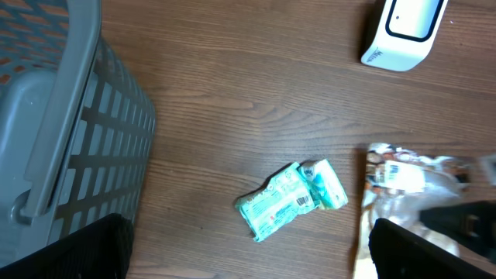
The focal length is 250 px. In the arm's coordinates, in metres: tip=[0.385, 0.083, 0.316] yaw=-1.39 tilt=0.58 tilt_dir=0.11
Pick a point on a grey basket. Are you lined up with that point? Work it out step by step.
Grey basket: pixel (78, 111)
Spot straight below the gripper: (238, 183)
Offset right in the picture: about -0.104 m
Offset up in the picture: about 0.058 m
Picture right, in the arm's axes = (cos(yaw), sin(yaw)) = (cos(-1.39), sin(-1.39)) = (0.180, -0.984)
Picture up, in the arm's axes = (-sin(yaw), cos(yaw)) = (0.984, 0.180)
Move = offset right * picture right + offset up * picture up = -0.104 * (0.180, -0.984) + 0.058 * (0.984, 0.180) = (0.038, 0.113) m
New position = tip + move = (0.385, 0.083) + (0.038, 0.113) = (0.423, 0.196) m
Length of the move = sqrt(0.038^2 + 0.113^2) = 0.119 m
Lined up (within 0.02 m)? 0.119 >= 0.02, so no
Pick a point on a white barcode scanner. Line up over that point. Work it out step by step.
White barcode scanner: pixel (405, 22)
Spot straight below the gripper: (238, 183)
Offset right in the picture: about 0.245 m
Offset up in the picture: about 0.247 m
Picture right, in the arm's axes = (cos(yaw), sin(yaw)) = (cos(-1.39), sin(-1.39)) = (0.180, -0.984)
Picture up, in the arm's axes = (-sin(yaw), cos(yaw)) = (0.984, 0.180)
Move = offset right * picture right + offset up * picture up = 0.245 * (0.180, -0.984) + 0.247 * (0.984, 0.180) = (0.287, -0.197) m
New position = tip + move = (0.385, 0.083) + (0.287, -0.197) = (0.672, -0.114) m
Length of the move = sqrt(0.287^2 + (-0.197)^2) = 0.348 m
Lined up before moving (within 0.02 m)? 0.348 >= 0.02, so no
